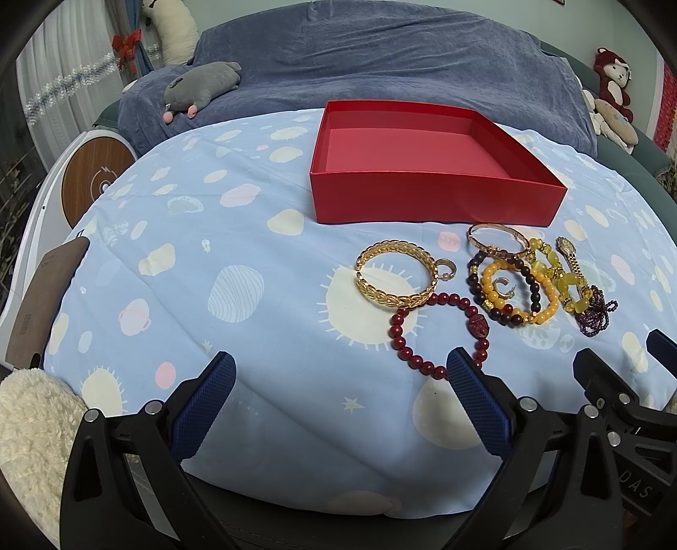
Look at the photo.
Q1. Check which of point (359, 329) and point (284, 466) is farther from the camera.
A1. Point (359, 329)

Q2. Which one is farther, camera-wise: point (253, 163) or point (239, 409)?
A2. Point (253, 163)

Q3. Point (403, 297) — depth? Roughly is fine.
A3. About 158 millimetres

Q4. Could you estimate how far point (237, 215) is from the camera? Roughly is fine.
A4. About 235 millimetres

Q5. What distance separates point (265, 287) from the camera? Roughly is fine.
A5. About 178 millimetres

